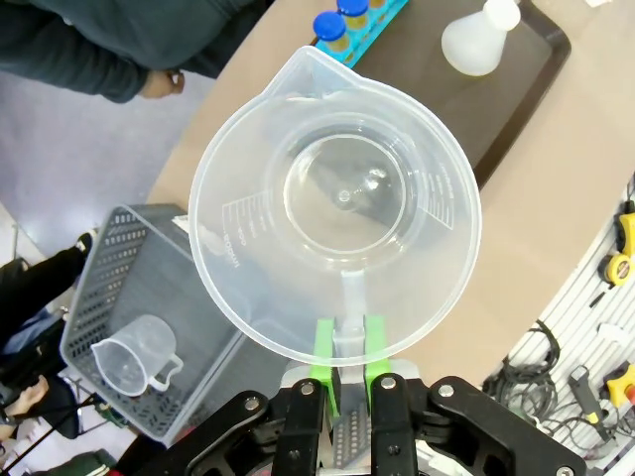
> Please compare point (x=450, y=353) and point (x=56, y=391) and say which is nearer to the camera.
Point (x=450, y=353) sits closer.
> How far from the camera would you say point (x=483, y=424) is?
Point (x=483, y=424) sits about 8.0 centimetres away.
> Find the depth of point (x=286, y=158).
Maybe 17.2 centimetres.
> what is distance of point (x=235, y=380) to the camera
Estimated at 55.6 centimetres.
